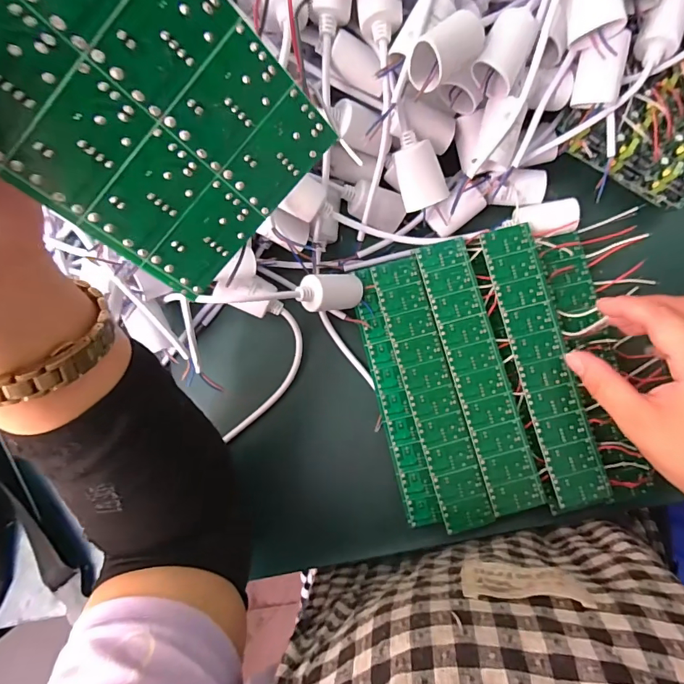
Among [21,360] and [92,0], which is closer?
[92,0]

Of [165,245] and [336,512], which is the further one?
[336,512]

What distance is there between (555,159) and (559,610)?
0.320 meters

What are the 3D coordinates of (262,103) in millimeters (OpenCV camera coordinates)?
(-23, -68, 123)

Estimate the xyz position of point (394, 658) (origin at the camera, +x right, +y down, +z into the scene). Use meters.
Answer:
(0.022, 0.133, 0.180)

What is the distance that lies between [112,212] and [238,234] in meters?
0.036

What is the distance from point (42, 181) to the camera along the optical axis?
11.4 cm

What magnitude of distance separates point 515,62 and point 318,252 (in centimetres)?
18.1

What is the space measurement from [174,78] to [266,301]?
9.01 inches

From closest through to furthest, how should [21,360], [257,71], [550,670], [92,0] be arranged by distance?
[92,0]
[257,71]
[21,360]
[550,670]

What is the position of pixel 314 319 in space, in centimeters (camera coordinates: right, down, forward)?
(-2.2, -1.8, 35.1)

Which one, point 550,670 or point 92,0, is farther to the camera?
point 550,670

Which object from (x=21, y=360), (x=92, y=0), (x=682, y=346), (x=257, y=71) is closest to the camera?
(x=92, y=0)

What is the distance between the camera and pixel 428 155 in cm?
30.1

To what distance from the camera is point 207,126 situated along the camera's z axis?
0.121 meters

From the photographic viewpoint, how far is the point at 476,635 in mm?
185

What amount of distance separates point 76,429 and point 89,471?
0.028 m

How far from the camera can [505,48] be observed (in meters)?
0.264

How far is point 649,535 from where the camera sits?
0.408 meters

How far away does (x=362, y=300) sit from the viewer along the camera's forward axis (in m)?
0.341

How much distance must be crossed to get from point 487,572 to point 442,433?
0.329 feet

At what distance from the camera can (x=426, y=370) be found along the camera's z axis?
1.050 ft

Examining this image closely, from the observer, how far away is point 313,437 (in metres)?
0.351
